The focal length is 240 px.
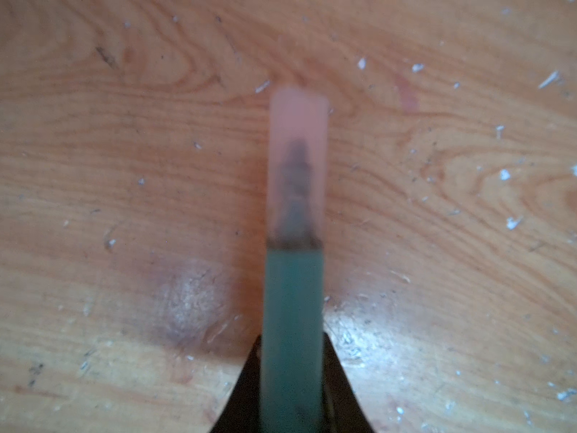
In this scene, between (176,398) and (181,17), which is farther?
(176,398)

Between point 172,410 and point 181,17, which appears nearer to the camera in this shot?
point 181,17

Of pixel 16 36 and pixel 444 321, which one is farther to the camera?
pixel 444 321

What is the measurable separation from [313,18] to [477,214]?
0.283 feet

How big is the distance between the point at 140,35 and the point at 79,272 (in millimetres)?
80

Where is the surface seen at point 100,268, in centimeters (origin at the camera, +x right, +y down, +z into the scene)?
(-7.0, 1.8, 9.0)

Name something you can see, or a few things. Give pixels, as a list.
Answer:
- green pen [292, 318]
- translucent pen cap [298, 165]

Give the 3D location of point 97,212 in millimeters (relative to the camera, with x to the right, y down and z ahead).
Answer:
(-68, -1, 85)

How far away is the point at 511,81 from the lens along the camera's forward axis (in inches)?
3.21

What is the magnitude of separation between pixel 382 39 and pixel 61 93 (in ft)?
0.347

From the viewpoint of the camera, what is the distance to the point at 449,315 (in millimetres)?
99

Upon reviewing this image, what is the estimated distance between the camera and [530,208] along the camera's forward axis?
0.091 m

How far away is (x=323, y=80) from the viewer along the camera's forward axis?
79 millimetres

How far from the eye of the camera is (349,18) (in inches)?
2.98

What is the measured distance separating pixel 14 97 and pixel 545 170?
0.184m

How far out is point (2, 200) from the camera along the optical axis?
83 millimetres

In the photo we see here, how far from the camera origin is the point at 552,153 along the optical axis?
0.087m

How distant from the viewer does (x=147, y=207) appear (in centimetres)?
8.6
